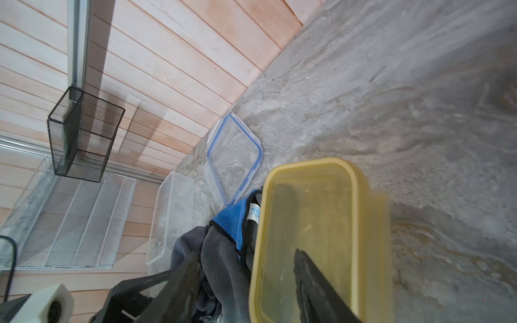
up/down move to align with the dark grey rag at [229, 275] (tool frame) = Down 8.6 inches.
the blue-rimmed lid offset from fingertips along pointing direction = 14.4 inches.
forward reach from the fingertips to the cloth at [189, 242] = 8.3 inches.
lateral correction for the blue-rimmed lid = Left.
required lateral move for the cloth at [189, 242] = Left.
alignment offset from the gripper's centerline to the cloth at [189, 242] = Left 5.1 inches; down 9.3 inches.
